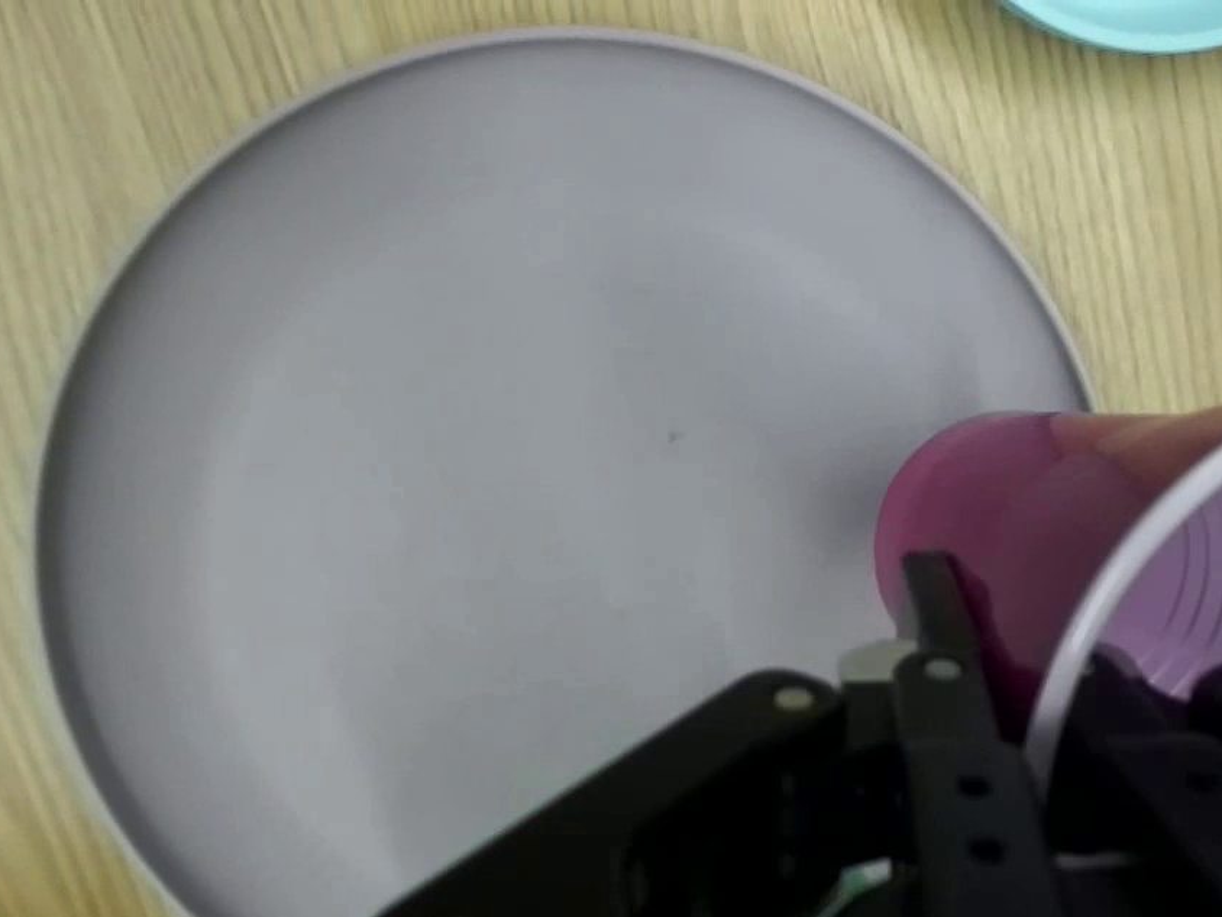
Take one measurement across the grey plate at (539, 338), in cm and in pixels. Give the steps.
True span: about 25.2 cm
Edge pixels: (75, 739), (902, 141)
Span in pixels = sqrt((902 - 75)^2 + (739 - 141)^2) = 1021 px
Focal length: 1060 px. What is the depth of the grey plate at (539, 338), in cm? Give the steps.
Depth = focal length * true span / span in pixels = 1060 * 25.2 / 1021 = 26.2 cm
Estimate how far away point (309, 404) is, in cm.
26.0
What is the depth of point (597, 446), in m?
0.27
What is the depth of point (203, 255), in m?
0.25
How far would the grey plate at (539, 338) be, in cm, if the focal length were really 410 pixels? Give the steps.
Depth = focal length * true span / span in pixels = 410 * 25.2 / 1021 = 10.1 cm
